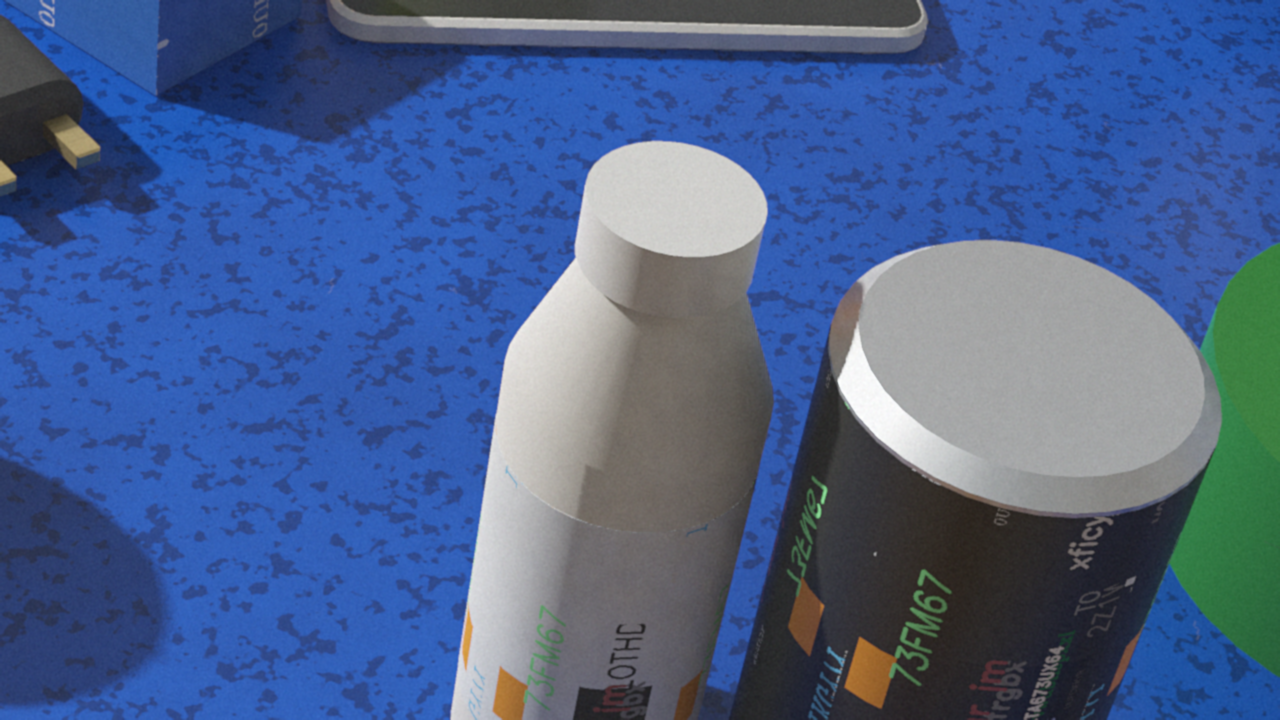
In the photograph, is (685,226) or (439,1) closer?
(685,226)

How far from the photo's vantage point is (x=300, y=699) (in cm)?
52.1

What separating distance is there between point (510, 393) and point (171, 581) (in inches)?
4.57

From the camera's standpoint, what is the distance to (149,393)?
1.898ft

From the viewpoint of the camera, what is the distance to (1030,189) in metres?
0.682

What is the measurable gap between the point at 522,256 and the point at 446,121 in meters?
0.053

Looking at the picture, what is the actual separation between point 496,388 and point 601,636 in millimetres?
133

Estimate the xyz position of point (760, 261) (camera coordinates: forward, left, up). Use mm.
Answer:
(644, -29, 24)

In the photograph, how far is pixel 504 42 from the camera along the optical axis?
0.692 m

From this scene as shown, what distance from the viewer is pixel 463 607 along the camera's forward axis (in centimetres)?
54.5

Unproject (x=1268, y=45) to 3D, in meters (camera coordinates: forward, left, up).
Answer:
(0.749, -0.176, 0.088)

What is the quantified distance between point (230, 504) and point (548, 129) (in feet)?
0.512

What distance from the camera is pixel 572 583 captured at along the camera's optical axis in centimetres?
46.6

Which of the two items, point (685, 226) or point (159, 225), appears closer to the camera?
point (685, 226)

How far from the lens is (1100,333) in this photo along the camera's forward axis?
1.464 feet

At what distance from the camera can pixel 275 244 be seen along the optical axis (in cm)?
62.2
